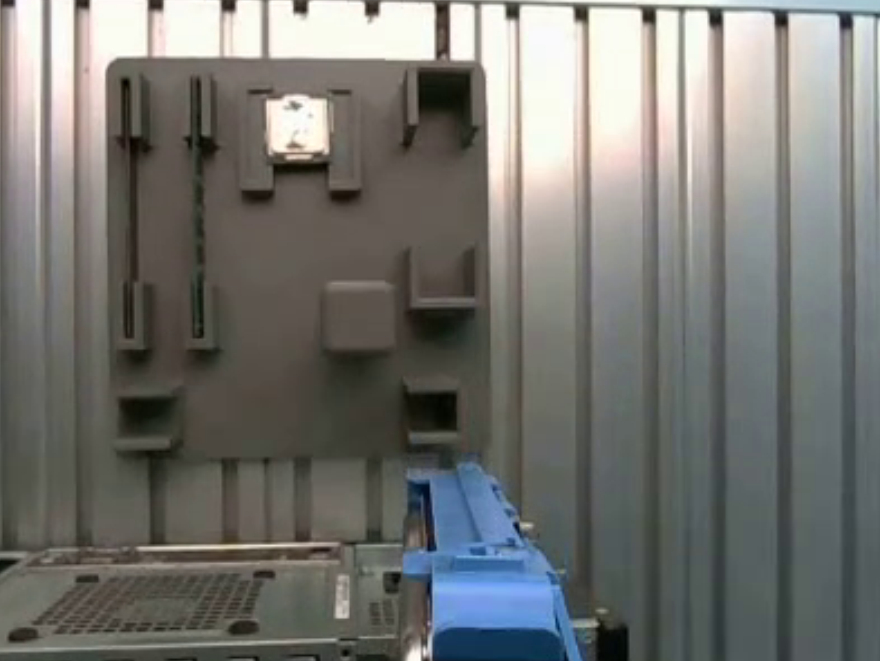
the grey moulded parts tray measured width = 0.201 m
